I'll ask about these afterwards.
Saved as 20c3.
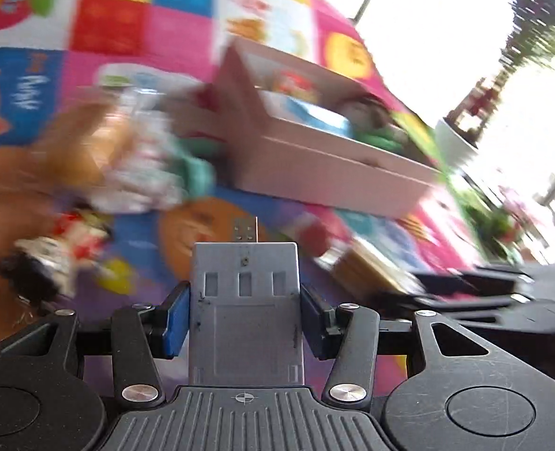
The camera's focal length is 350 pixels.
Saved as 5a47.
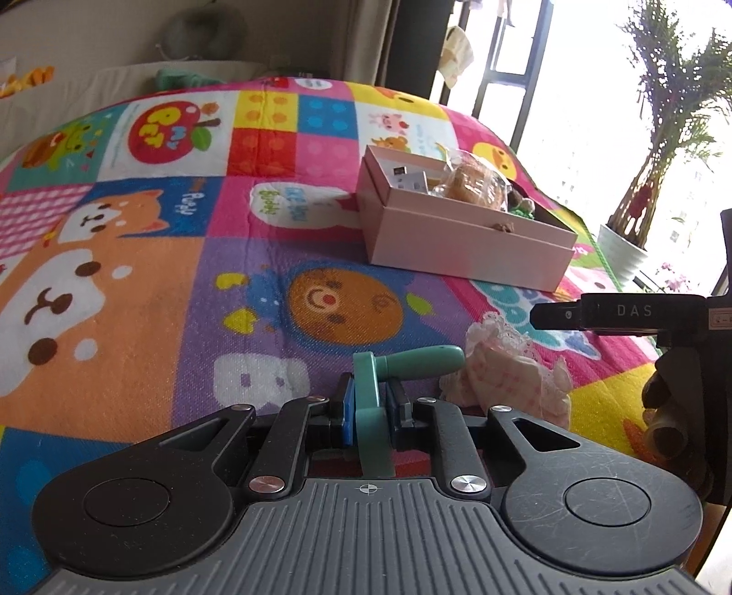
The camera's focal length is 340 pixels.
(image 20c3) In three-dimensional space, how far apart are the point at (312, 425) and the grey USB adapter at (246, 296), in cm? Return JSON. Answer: {"result_cm": 6.8}
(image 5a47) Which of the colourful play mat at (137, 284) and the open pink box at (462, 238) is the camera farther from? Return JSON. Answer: {"result": "open pink box"}
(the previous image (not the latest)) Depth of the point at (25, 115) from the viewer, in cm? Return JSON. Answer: {"result_cm": 21.9}
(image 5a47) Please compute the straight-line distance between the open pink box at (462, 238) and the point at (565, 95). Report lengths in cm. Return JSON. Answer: {"result_cm": 270.6}
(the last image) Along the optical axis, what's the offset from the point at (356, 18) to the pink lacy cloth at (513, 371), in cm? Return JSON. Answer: {"result_cm": -56.0}
